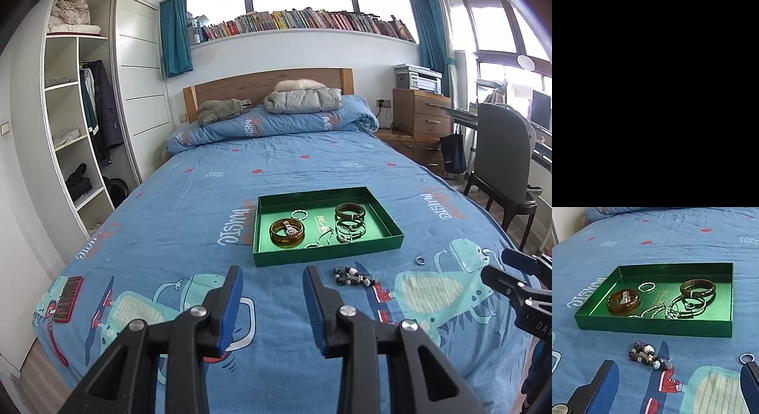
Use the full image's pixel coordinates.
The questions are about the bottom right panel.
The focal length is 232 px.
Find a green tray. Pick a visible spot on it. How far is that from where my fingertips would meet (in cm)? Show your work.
Where the fingertips would meet: at (681, 367), depth ≈ 12.9 cm
Green tray: at (595, 320), depth ≈ 41.4 cm
Ahead = object depth - fingertip depth = 41.4 - 12.9 = 28.5 cm
Right of the fingertips ≈ -16.0 cm
Down from the fingertips ≈ -0.6 cm
Distance = √(ahead² + right² + down²) = √(28.5² + (-16.0)² + (-0.6)²) = 32.7 cm
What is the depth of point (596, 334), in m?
0.421
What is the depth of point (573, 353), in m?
0.386
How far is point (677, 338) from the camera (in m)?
0.385
